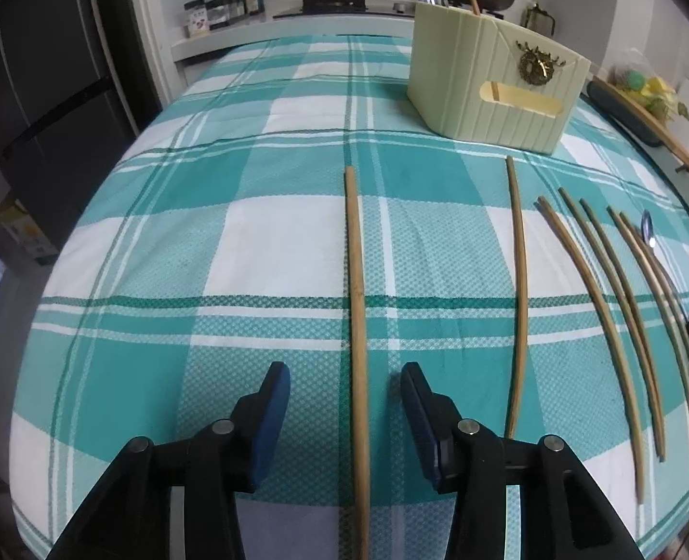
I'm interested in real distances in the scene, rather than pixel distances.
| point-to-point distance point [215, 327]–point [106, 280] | 4 in |
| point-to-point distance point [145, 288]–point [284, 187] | 5 in |
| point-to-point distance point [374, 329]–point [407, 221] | 3 in |
